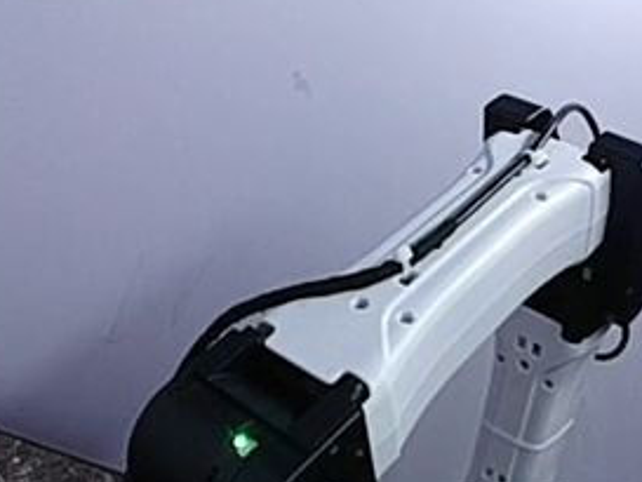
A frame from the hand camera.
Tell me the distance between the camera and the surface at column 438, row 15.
72.0 cm.
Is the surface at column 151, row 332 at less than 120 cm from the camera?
Yes.
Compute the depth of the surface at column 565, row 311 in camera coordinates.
42.6 cm.
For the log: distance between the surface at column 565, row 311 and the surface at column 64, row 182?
52.3 cm.
